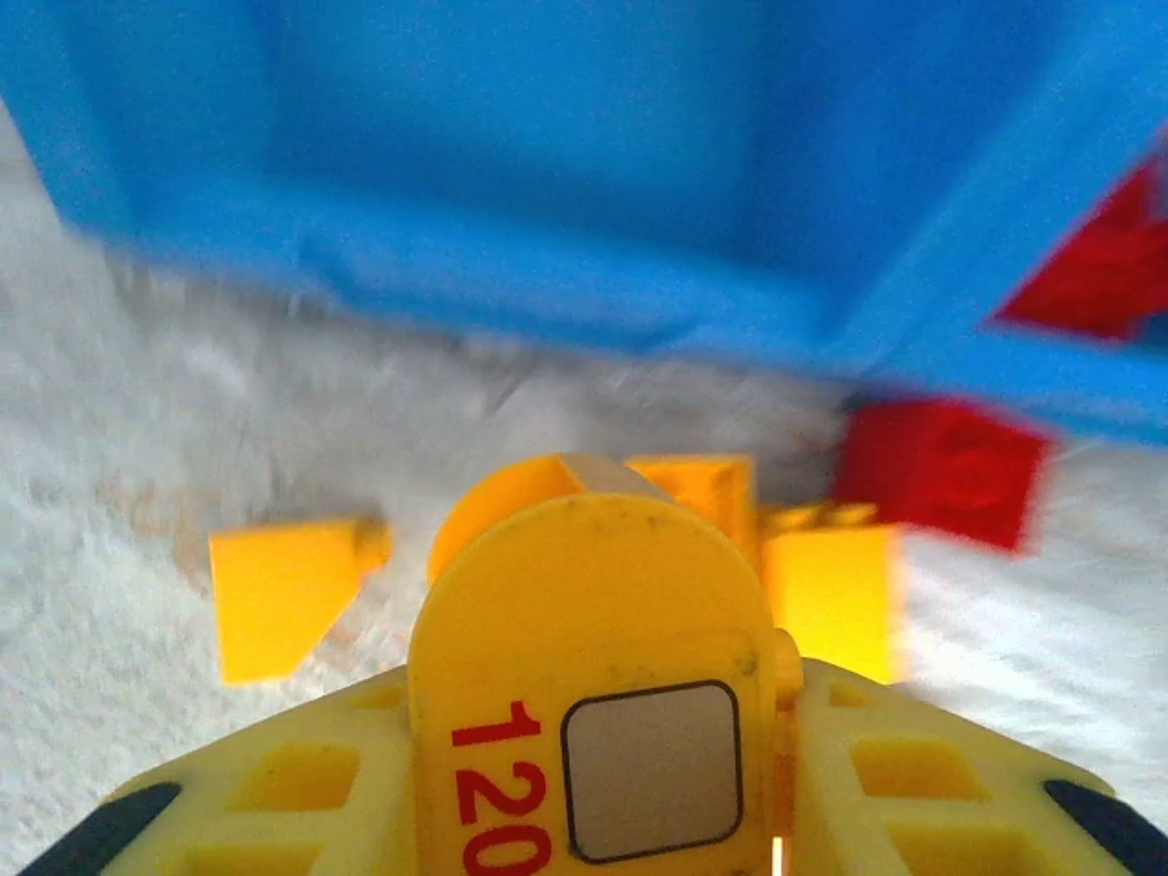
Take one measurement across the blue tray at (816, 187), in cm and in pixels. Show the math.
Physical size ≈ 16.7 cm
Opposite edges: (68, 220), (1079, 220)
Size in the image = 1079 - 68 = 1011 px
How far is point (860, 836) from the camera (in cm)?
5.4
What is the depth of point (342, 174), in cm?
17.9
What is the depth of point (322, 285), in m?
0.13
